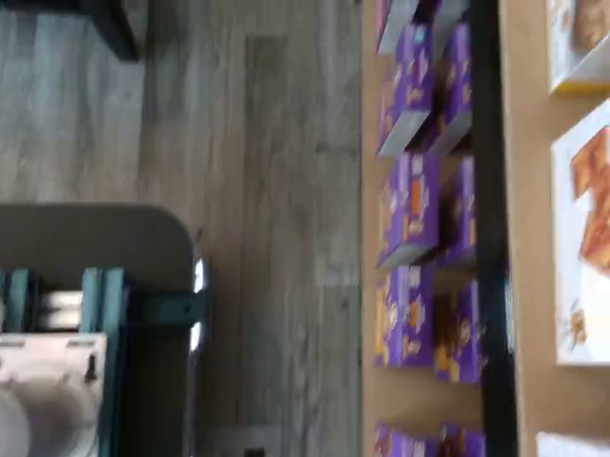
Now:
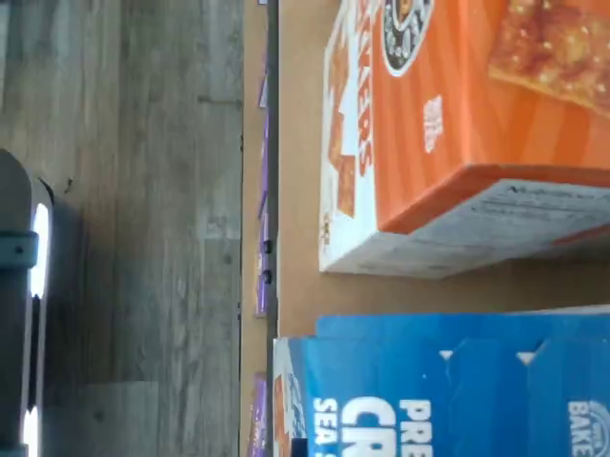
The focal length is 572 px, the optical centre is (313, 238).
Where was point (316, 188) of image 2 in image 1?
[551, 282]
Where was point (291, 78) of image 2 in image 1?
[520, 173]
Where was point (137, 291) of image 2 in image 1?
[260, 335]
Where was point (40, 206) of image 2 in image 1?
[198, 263]
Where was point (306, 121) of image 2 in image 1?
[537, 215]
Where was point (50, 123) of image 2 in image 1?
[181, 174]
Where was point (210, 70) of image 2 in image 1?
[327, 122]
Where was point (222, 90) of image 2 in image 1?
[338, 139]
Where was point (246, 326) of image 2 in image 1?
[368, 374]
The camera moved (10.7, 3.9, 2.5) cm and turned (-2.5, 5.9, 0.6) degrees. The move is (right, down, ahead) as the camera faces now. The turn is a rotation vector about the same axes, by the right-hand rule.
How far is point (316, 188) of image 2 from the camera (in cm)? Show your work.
Same point in image 1: (551, 282)
Lens distortion: small
With the camera's turn undone = (551, 282) rotated by (2.5, -5.9, -0.6) degrees = (484, 254)
Parallax in x = 484 − 316 = 168 px
Pixels from centre = 484 − 313 = 171 px
Depth = (focal length × move right − pixels from centre × move ahead) ÷ parallax = (572 × 10.7 − 171 × 2.5) ÷ 168 = (6120.4 − 427.5) ÷ 168 = 5692.9 ÷ 168 = 33.9 cm
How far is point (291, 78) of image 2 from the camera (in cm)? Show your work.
Same point in image 1: (520, 173)
Lens distortion: small
With the camera's turn undone = (520, 173) rotated by (2.5, -5.9, -0.6) degrees = (456, 148)
Parallax in x = 456 − 291 = 165 px
Pixels from centre = 456 − 313 = 143 px
Depth = (focal length × move right − pixels from centre × move ahead) ÷ parallax = (572 × 10.7 − 143 × 2.5) ÷ 165 = (6120.4 − 357.5) ÷ 165 = 5762.9 ÷ 165 = 34.9 cm
